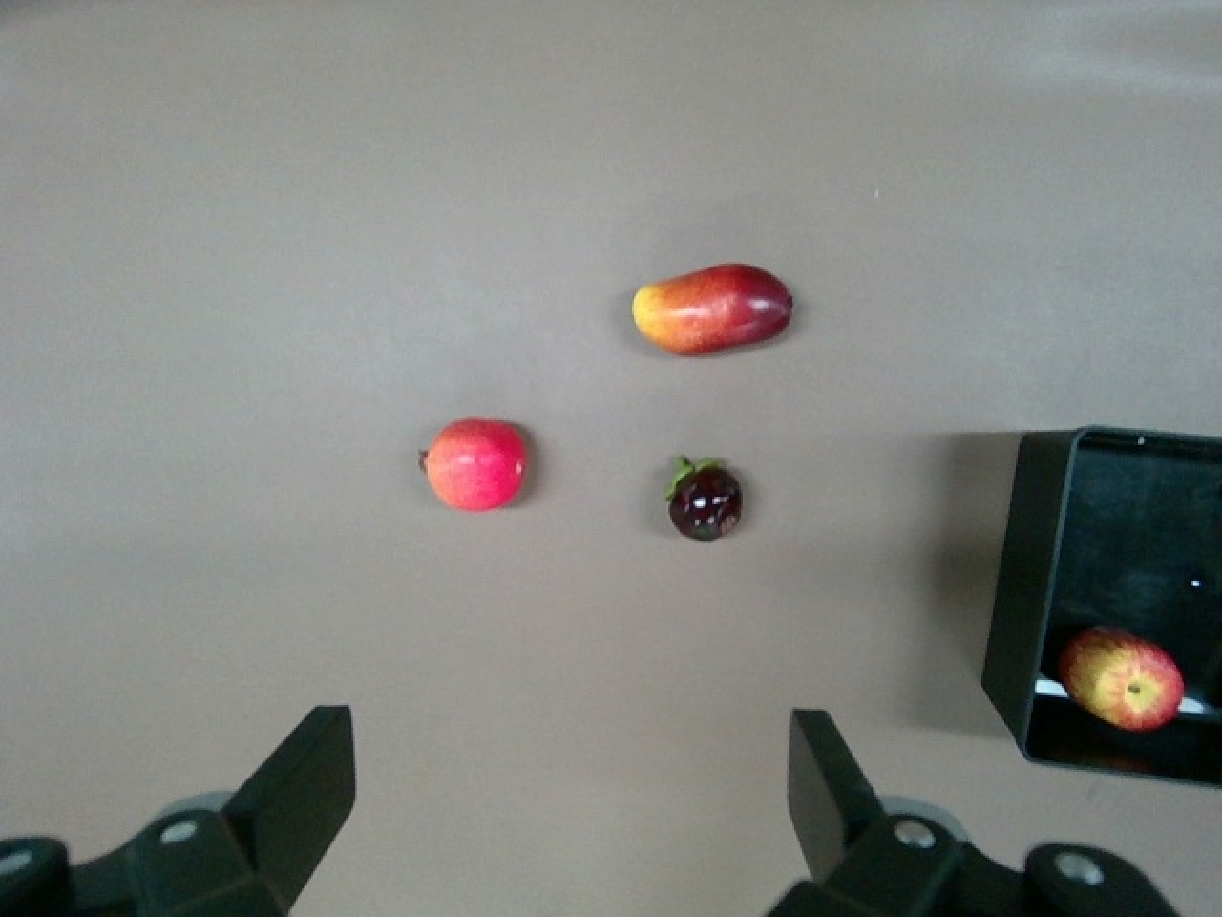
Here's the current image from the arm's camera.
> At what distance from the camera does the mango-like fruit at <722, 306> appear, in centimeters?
Approximately 55.5 centimeters.
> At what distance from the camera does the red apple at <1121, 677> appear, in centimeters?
Approximately 54.1 centimeters.
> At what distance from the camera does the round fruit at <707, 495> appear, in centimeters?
Approximately 57.5 centimeters.
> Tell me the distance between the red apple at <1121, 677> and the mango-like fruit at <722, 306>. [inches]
Estimated: 15.8 inches.
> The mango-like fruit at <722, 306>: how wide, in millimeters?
61 millimeters, roughly.
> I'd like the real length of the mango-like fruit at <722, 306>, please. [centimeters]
It's 11.6 centimeters long.
